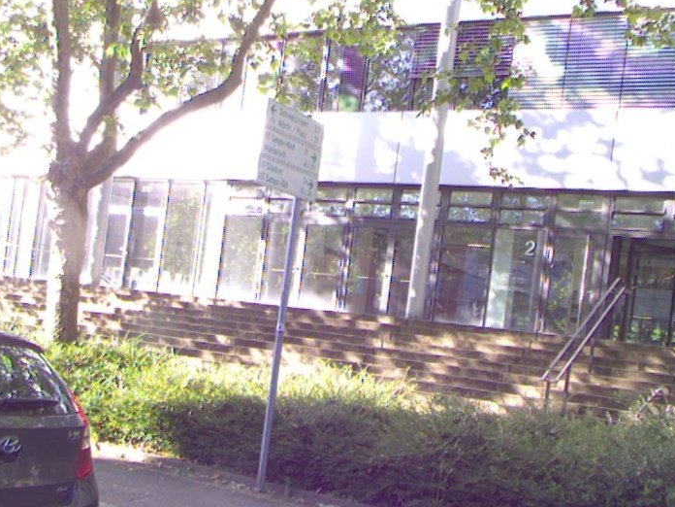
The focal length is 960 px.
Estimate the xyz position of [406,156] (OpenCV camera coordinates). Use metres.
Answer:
(1.60, -2.18, 23.37)

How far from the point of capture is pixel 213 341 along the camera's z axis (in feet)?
60.3

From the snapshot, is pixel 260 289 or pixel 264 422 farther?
pixel 260 289

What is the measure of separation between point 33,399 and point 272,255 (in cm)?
2266

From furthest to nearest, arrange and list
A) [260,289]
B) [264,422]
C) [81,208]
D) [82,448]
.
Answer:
[260,289]
[81,208]
[264,422]
[82,448]

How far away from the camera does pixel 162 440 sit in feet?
33.1

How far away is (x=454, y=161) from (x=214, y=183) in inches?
283

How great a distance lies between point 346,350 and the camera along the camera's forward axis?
17.4 meters

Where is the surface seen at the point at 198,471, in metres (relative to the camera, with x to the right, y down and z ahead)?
(-1.44, 2.15, 9.62)

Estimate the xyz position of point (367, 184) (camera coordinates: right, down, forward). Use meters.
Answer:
(0.67, -1.60, 23.78)

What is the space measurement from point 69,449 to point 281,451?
4777 millimetres

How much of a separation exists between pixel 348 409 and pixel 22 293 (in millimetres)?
14598

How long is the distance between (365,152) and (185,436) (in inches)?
582

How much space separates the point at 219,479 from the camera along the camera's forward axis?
940cm

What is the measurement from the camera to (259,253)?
25137 millimetres

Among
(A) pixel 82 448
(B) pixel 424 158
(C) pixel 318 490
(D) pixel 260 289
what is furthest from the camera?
(D) pixel 260 289

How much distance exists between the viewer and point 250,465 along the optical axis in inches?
370

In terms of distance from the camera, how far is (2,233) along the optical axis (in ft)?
102

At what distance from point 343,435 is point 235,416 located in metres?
1.23

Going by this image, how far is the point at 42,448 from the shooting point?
173 inches

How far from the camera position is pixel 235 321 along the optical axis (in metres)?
19.4

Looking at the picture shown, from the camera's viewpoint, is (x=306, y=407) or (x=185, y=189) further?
(x=185, y=189)
